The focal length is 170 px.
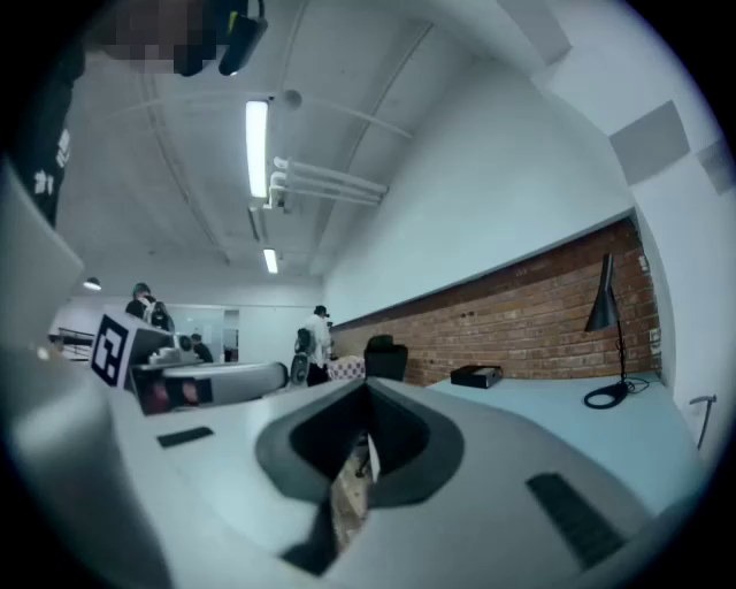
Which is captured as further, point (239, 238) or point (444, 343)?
point (239, 238)

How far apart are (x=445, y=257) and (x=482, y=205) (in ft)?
1.361

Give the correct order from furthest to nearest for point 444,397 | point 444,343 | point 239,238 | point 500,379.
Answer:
point 239,238, point 444,343, point 500,379, point 444,397

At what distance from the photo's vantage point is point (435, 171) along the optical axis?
118.6cm

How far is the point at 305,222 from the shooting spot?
2.998 metres

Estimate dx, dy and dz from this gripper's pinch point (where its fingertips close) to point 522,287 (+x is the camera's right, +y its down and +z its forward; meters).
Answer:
(0.857, -0.088, 0.662)

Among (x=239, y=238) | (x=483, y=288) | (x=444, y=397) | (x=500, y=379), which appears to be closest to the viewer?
(x=444, y=397)

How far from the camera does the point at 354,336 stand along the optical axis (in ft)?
9.921

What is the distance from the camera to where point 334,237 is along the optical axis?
10.860 ft

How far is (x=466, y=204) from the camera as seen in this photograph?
959 millimetres

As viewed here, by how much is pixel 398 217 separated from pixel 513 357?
5.009ft

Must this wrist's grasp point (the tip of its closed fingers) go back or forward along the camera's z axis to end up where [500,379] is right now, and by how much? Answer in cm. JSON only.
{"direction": "forward", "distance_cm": 70.6}

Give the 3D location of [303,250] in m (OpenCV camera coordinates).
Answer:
(-1.583, -1.031, 3.895)

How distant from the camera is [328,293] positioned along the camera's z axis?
4367mm

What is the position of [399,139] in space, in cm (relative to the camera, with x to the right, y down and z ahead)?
(33.5, -170.4, 152.1)

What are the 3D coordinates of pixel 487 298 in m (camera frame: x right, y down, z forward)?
(0.750, 0.033, 0.974)

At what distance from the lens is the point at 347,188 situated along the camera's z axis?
1.818m

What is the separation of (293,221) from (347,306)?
5.286ft

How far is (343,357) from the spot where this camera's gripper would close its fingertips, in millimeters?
3801

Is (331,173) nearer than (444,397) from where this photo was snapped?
No

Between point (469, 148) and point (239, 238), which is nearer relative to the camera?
point (469, 148)

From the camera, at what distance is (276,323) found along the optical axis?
424.3cm

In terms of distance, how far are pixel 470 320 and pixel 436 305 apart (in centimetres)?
33.8

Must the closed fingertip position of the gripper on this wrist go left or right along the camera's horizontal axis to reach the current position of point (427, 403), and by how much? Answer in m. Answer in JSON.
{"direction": "right", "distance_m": 0.037}

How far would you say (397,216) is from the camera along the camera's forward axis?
1.681 m

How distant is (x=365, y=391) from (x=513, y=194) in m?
1.122

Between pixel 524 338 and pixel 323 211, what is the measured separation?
10.104ft
